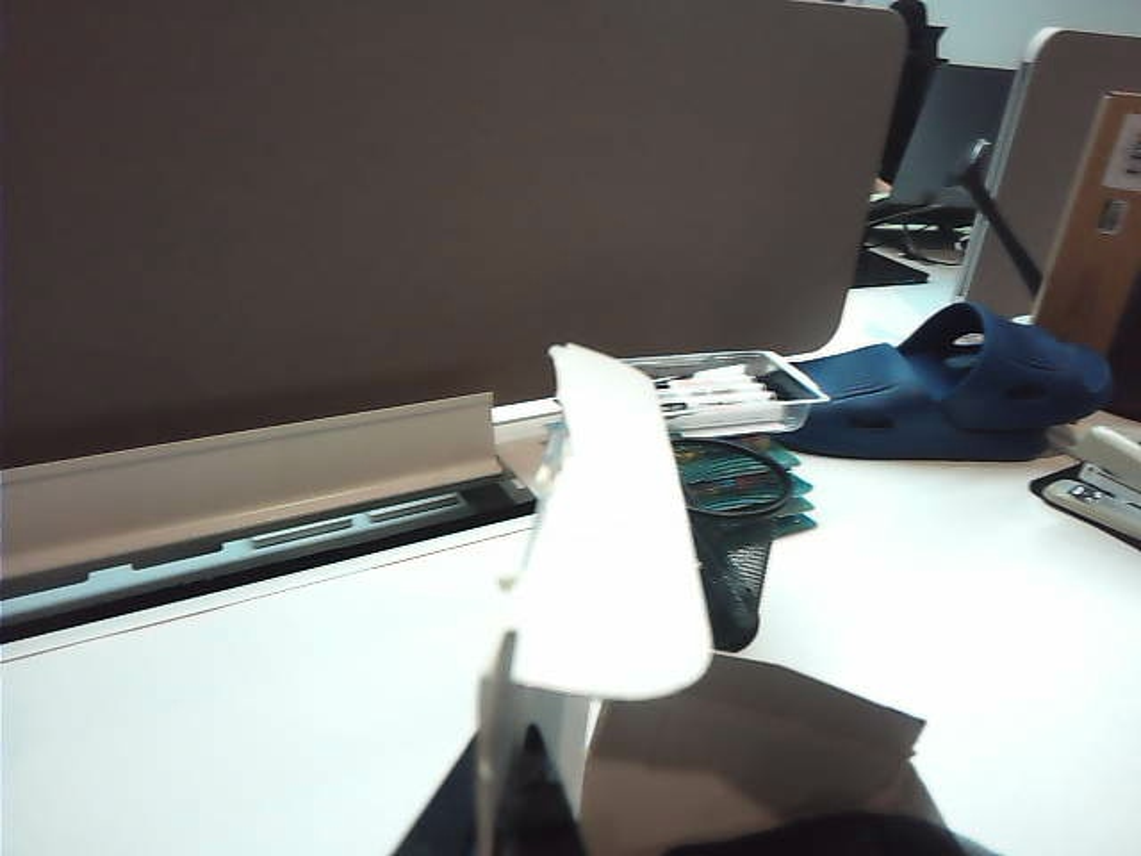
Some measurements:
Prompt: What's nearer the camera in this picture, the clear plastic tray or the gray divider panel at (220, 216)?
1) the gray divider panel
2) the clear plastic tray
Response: 1

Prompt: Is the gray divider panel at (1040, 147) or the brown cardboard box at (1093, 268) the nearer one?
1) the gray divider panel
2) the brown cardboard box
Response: 2

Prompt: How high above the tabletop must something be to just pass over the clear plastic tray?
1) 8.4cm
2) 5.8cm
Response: 1

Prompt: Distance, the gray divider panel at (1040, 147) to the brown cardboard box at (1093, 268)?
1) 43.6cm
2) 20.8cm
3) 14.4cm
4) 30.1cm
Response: 2

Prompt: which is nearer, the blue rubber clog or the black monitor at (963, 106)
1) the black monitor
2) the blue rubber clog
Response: 2

